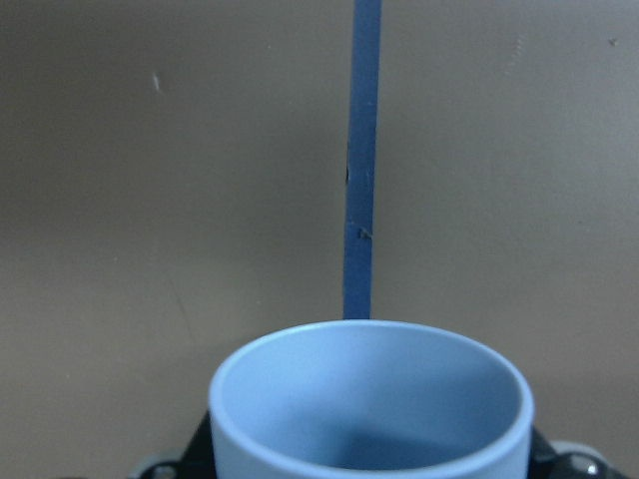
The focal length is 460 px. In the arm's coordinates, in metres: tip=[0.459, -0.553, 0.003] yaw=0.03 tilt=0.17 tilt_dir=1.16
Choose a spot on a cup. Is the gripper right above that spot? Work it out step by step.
Cup: pixel (366, 398)
Going straight down, the gripper lands at: (356, 407)
Gap right in the picture ≈ 0.000 m
Gap up in the picture ≈ 0.009 m
Picture right, in the arm's axes = (cos(yaw), sin(yaw)) = (cos(0.03), sin(0.03)) = (1.000, 0.030)
Picture up, in the arm's axes = (-sin(yaw), cos(yaw)) = (-0.030, 1.000)
Move = gap right × picture right + gap up × picture up = 0.000 × (1.000, 0.030) + 0.009 × (-0.030, 1.000) = (0.000, 0.009) m
Goal = tip + move = (0.459, -0.553) + (0.000, 0.009) = (0.459, -0.544) m
Length of the move = √(0.000² + 0.009²) = 0.009 m
Lined up (within 0.02 m)? 0.009 < 0.02, so yes
